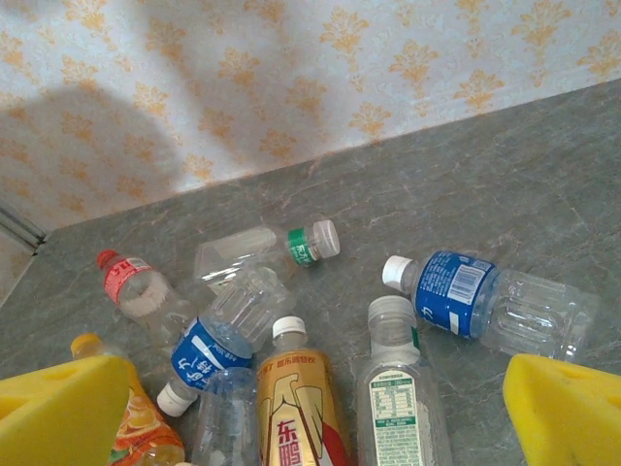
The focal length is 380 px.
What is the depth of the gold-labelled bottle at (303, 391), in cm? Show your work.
True span ~ 5.8 cm
Edges: (258, 394), (333, 390)
Apparent span = sqrt((333 - 258)**2 + (394 - 390)**2) = 75 px
Depth = focal length * true span / apparent span = 380 * 5.8 / 75 = 29.4 cm
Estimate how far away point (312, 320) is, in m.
0.39
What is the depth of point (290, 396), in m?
0.28
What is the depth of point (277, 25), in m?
0.45
